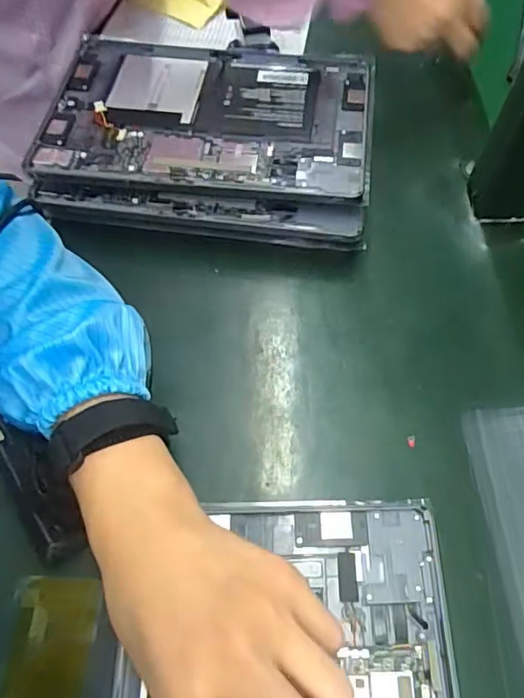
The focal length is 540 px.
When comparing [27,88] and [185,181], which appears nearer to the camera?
[185,181]

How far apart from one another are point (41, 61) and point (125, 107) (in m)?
0.209

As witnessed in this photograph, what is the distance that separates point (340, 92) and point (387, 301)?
0.621 ft

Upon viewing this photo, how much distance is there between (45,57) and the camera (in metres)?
0.604

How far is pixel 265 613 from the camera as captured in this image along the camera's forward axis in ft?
0.729

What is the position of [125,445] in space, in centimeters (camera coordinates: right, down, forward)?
(-7.2, 5.1, 28.9)

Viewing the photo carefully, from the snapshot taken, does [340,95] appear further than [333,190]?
Yes

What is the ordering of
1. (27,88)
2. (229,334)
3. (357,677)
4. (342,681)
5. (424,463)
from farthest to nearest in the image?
(27,88)
(229,334)
(424,463)
(357,677)
(342,681)

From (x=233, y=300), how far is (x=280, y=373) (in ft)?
0.229

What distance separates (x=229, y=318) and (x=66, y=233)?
0.468 feet

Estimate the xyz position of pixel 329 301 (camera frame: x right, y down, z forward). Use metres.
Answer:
(0.052, -0.036, 0.408)

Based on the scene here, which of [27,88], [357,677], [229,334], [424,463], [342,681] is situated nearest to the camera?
[342,681]

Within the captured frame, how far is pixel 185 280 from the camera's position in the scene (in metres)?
0.416

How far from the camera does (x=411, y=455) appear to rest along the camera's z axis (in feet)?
1.121

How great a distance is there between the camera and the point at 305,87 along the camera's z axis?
46.4 cm

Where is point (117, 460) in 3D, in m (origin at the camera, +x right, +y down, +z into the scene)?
(-0.074, 0.058, 0.282)

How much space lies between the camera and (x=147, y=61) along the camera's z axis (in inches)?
19.59

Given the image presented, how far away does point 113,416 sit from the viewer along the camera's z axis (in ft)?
0.961

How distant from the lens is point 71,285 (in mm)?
343

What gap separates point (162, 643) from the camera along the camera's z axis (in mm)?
218

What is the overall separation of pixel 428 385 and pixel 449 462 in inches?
2.36

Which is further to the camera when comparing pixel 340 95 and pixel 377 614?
pixel 340 95

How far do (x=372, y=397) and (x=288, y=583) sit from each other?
0.546 feet
